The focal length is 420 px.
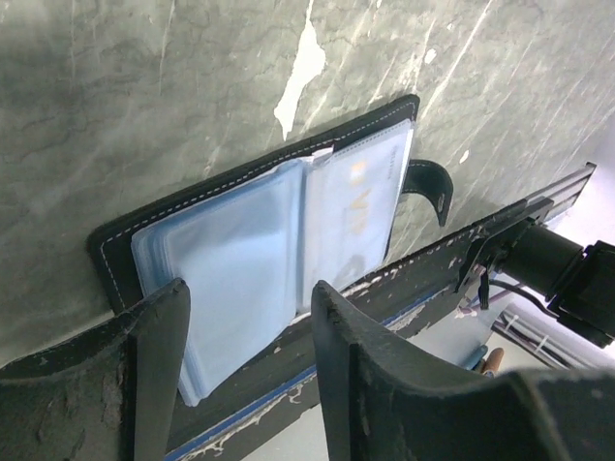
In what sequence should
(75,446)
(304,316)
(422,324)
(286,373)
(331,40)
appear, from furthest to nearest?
1. (422,324)
2. (286,373)
3. (304,316)
4. (331,40)
5. (75,446)

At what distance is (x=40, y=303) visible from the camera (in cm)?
11.7

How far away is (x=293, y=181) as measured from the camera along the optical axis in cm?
16.1

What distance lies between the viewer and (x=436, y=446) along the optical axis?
0.162 feet

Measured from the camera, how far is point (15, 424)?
0.046 m

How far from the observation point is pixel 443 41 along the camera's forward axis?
0.656 ft

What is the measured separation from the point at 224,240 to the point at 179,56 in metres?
0.064

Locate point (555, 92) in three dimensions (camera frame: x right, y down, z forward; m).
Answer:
(0.197, -0.111, 0.355)

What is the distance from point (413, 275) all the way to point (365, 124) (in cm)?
18.8

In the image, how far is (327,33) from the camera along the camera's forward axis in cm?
14.6

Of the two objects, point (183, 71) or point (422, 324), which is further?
point (422, 324)

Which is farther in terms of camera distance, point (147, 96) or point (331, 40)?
point (331, 40)

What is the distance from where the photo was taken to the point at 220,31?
4.58 inches

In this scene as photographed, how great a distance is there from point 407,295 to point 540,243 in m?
0.182

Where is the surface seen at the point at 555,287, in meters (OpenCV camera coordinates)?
(0.239, 0.055, 0.428)

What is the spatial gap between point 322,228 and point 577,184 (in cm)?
59.9

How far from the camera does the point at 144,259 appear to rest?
12.9 cm

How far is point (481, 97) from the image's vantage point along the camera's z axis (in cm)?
26.1

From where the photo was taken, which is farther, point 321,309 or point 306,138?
point 306,138

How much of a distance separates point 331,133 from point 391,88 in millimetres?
42

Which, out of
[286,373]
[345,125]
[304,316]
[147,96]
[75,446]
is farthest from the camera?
[286,373]

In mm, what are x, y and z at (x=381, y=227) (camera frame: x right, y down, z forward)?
(38, -2, 225)
